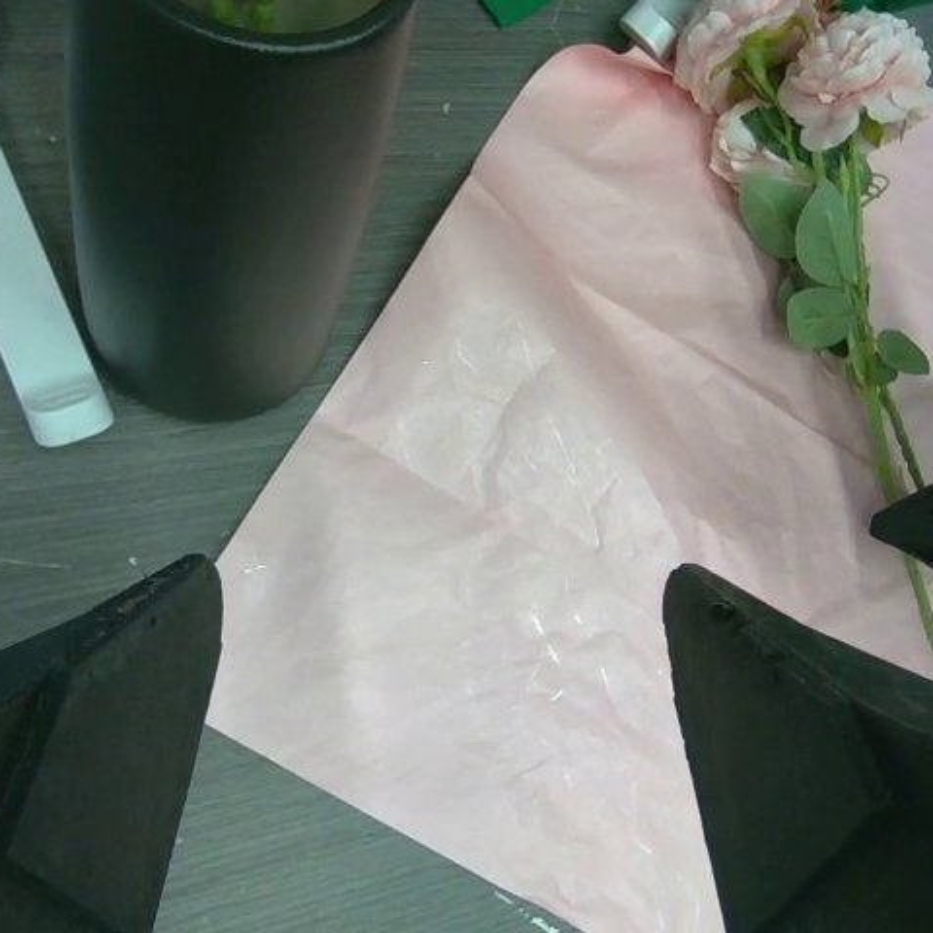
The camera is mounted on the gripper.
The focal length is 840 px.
### If the end effector travels 0.2 m straight along where it's pointed, does it stop short of the flower near (862, 69)?
a: No b: Yes
b: Yes

### what's the forward distance to the black vase near (226, 117) from the fingertips along the tool axis
a: 0.178 m b: 0.047 m c: 0.091 m d: 0.024 m
c: 0.091 m

### Teleop here — fingers closer to the long stem near (891, 403) or the paper near (582, 428)?
a: the long stem b: the paper
b: the paper

